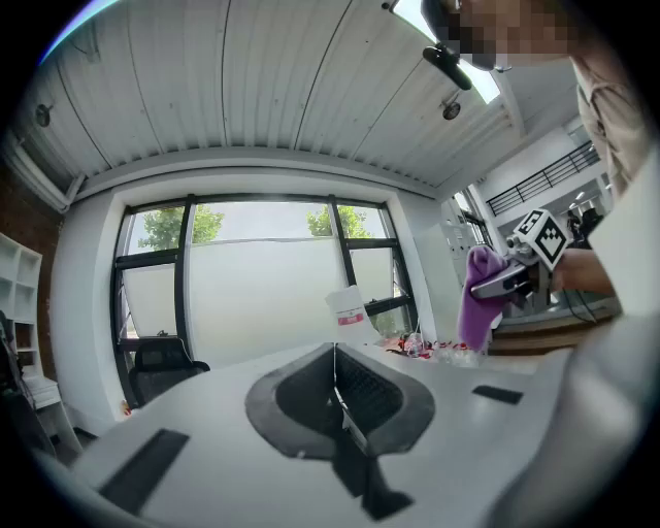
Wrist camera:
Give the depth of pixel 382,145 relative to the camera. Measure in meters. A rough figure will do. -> 1.64 meters.
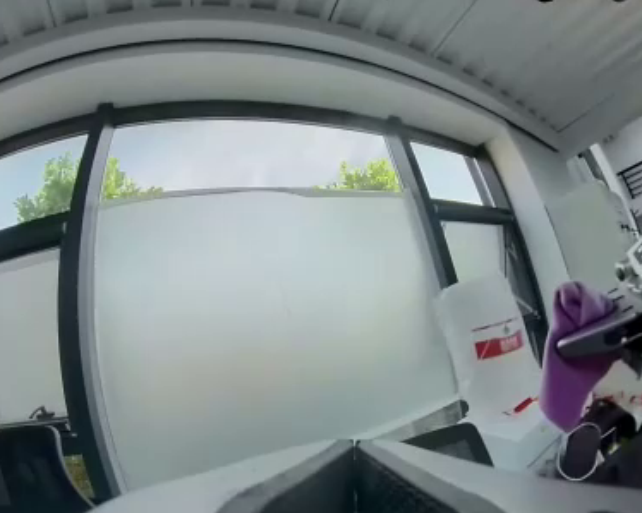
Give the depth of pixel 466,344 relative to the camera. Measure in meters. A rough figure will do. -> 0.71 meters.
